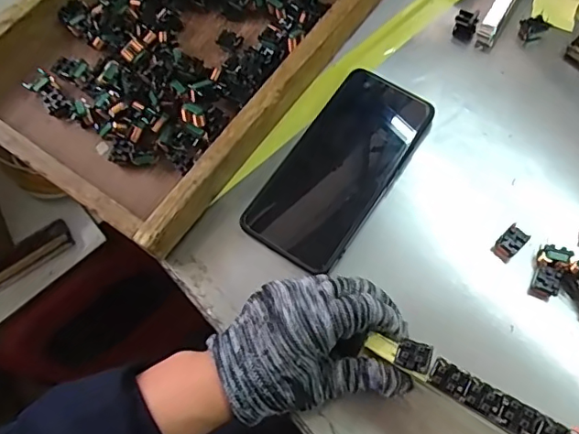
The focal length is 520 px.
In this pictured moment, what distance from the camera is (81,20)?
18.15 inches

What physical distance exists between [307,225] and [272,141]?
8.0cm

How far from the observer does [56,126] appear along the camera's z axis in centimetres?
44.4

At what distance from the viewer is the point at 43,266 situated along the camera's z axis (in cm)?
67.3

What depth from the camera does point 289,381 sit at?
0.300 meters

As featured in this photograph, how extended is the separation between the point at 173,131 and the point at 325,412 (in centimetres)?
23.3

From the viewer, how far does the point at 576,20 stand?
0.412m

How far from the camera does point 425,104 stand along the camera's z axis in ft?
1.306

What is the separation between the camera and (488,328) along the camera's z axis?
0.334 m

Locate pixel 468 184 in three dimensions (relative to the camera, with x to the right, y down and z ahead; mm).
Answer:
(137, -25, 382)

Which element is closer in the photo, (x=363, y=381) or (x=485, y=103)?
(x=363, y=381)

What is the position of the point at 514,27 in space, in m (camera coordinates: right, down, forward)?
(0.195, -0.164, 0.429)

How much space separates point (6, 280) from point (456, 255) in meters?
0.551

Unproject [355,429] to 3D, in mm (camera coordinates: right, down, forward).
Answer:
(45, 138, 338)

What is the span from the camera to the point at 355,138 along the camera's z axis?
390 mm

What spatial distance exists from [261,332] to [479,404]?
0.413 ft

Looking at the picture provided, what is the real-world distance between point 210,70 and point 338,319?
0.234 metres

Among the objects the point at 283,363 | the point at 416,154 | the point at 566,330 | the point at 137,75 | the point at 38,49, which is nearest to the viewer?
the point at 283,363

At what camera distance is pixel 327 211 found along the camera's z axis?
38.1 centimetres

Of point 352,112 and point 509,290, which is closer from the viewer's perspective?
point 509,290

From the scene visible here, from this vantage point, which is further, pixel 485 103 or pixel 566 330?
pixel 485 103

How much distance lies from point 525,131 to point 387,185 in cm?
12.0

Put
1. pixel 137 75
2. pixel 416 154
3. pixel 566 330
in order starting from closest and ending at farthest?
pixel 566 330 < pixel 416 154 < pixel 137 75
